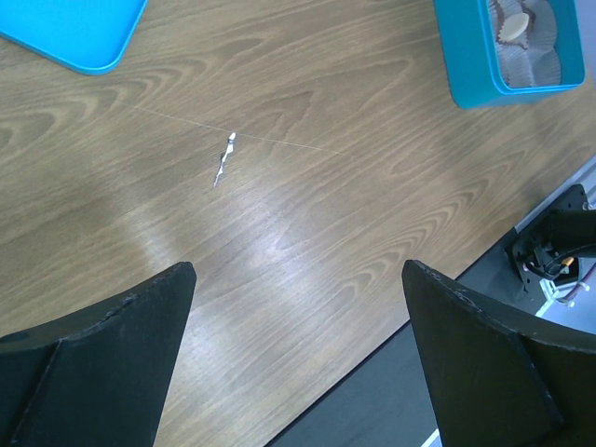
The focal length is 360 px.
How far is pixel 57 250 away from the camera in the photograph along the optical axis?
23.8 centimetres

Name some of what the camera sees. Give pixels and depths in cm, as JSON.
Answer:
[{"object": "desk", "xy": [280, 234], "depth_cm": 31.3}]

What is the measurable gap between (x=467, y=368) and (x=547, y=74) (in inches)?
21.02

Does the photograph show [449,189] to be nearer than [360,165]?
No

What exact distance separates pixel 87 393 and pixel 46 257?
0.660 feet

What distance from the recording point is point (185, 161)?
27.9 cm

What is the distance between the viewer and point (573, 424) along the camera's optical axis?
0.061 metres

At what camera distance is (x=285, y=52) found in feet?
1.061

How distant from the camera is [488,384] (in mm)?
83

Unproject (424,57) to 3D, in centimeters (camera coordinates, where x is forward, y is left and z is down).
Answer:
(40.4, -13.7, -18.9)

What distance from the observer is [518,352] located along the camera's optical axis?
7.1cm

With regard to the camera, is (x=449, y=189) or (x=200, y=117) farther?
(x=449, y=189)

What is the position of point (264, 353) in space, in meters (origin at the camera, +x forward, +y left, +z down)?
(0.303, 0.030, 0.106)

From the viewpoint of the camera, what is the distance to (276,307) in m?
0.309

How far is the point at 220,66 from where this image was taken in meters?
0.295

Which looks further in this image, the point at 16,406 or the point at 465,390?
the point at 465,390

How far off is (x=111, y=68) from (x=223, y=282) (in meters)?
0.175

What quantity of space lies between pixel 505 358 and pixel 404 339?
31.5cm
